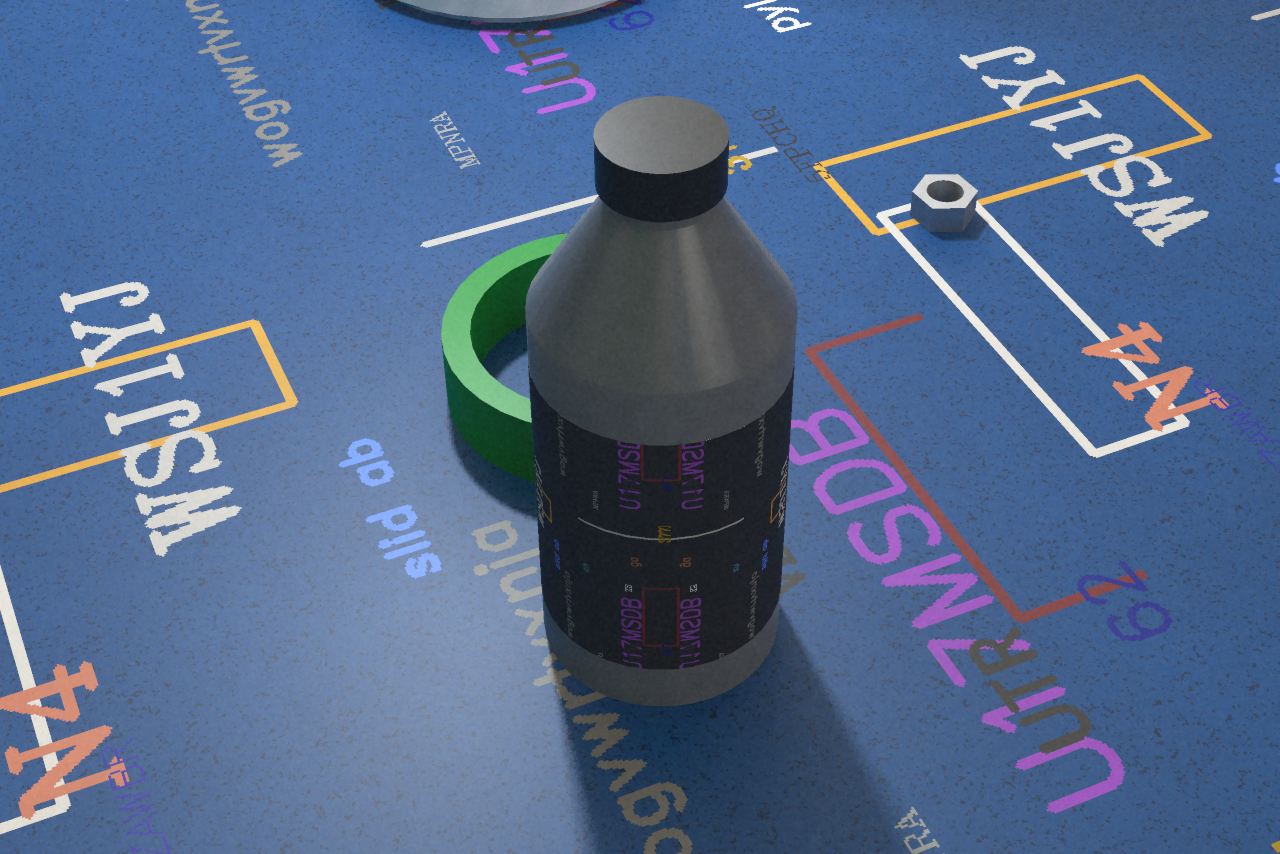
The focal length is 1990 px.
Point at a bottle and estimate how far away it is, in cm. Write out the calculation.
Pixel: (661, 418)
Edges: (530, 401), (791, 401)
Size in pixels = 791 - 530 = 261 px
Physical size ≈ 6.2 cm
Distance = focal length × physical size / size in pixels = 1990 × 6.2 / 261 = 47.3 cm
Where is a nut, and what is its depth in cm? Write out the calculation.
Pixel: (943, 203)
Edges: (911, 203), (976, 203)
Size in pixels = 976 - 911 = 65 px
Physical size ≈ 2.2 cm
Distance = focal length × physical size / size in pixels = 1990 × 2.2 / 65 = 67.4 cm
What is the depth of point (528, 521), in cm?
57.3
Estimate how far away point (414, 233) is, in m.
0.673
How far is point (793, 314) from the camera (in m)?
0.466
